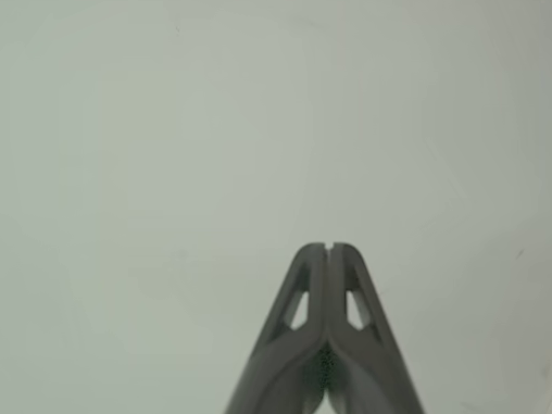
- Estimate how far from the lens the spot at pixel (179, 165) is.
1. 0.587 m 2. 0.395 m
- 1
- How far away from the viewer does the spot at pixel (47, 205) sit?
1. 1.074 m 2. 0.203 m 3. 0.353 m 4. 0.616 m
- 4
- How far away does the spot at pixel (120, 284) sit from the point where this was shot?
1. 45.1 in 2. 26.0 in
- 2
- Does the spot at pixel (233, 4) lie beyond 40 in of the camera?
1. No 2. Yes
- 1
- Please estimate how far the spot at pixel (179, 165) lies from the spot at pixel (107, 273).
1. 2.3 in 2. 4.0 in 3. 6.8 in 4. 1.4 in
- 3
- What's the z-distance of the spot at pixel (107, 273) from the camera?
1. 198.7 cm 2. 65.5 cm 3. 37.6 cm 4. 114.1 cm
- 2
